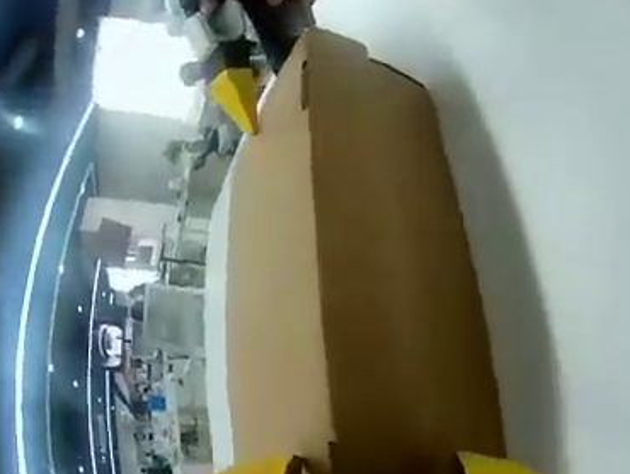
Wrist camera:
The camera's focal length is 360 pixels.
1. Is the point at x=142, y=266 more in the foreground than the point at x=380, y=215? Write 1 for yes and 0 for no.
0
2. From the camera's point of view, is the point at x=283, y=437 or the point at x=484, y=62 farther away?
The point at x=484, y=62.
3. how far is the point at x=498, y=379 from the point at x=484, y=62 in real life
About 184 mm.
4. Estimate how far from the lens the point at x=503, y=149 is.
About 168 mm.
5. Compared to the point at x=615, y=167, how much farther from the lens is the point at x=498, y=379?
About 36 mm.
